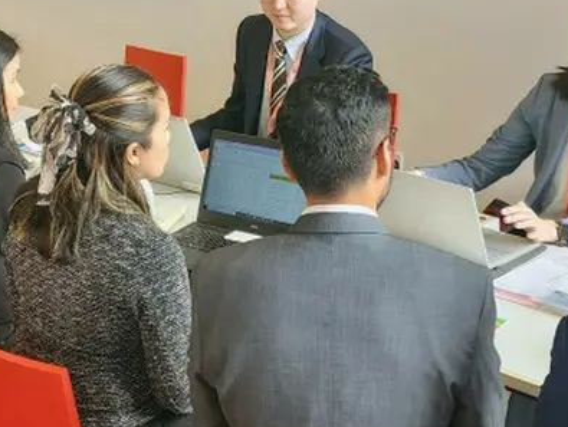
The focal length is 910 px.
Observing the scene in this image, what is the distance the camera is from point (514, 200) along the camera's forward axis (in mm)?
3539

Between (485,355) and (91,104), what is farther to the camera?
(91,104)

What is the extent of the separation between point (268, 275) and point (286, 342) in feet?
0.32

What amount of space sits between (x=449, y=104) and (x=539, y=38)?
0.49 metres

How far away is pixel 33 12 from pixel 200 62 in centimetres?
125

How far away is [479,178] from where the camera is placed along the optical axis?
8.60ft

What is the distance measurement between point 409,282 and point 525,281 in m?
0.82

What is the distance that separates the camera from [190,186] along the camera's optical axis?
104 inches

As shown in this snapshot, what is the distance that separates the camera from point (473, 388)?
130cm

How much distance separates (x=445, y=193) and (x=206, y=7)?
271 cm

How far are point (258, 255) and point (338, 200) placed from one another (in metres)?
0.14

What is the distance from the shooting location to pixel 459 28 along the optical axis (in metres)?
3.48

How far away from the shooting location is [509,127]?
259 centimetres

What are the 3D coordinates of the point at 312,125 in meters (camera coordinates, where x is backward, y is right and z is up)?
(-1.33, 0.04, 0.13)

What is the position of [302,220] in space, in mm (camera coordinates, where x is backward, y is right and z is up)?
(-1306, 27, -10)

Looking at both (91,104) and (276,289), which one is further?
(91,104)

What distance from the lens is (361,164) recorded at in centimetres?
132

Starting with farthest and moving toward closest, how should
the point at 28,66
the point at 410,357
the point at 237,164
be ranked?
the point at 28,66, the point at 237,164, the point at 410,357

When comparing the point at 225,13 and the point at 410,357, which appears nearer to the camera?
the point at 410,357

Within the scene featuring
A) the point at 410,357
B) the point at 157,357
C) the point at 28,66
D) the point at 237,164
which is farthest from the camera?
the point at 28,66

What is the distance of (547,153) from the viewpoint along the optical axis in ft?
8.15

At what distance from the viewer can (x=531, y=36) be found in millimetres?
3298

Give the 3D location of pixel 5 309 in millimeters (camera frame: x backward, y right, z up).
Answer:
(-2247, -677, -234)
